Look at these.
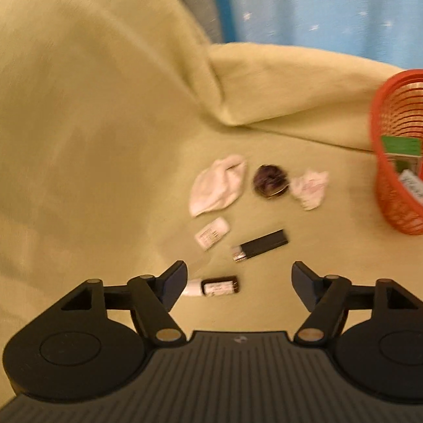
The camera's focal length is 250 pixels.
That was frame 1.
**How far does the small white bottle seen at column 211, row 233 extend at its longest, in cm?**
Around 4.9 centimetres, longest side.

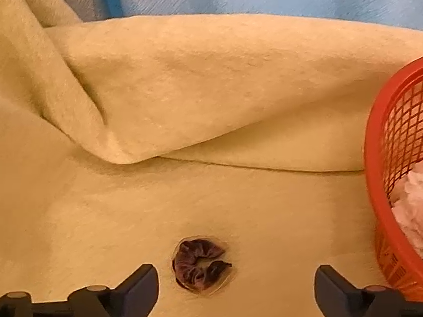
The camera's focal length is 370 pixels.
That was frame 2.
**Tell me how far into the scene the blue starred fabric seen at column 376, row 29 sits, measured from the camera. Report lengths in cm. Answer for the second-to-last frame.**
32.1 centimetres from the camera.

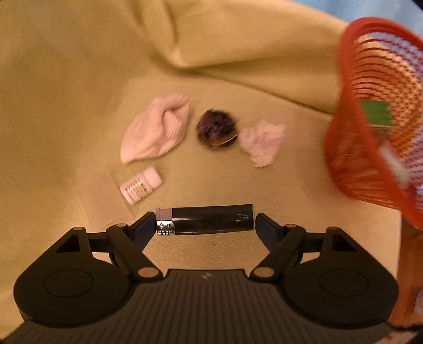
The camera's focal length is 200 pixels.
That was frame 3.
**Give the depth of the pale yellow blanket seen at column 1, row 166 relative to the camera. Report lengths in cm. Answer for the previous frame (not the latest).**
Approximately 26.3 centimetres.

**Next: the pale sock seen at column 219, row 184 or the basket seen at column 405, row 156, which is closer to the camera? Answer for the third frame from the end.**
The nearer one is the basket.

